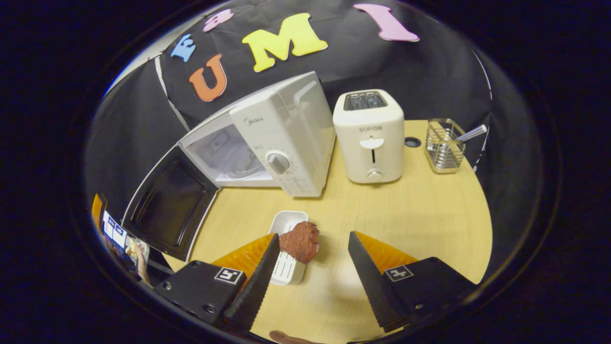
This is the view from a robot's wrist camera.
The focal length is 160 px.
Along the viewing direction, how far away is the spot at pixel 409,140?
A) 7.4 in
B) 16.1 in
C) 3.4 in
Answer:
B
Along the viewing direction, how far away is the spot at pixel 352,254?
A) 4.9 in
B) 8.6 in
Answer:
A
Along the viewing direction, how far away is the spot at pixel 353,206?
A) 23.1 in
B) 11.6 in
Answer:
B
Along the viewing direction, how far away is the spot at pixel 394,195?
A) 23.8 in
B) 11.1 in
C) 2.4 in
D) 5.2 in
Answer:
B
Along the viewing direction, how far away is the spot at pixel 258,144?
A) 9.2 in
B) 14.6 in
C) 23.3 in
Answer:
A
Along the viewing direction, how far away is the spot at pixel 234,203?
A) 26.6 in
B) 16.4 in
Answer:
B
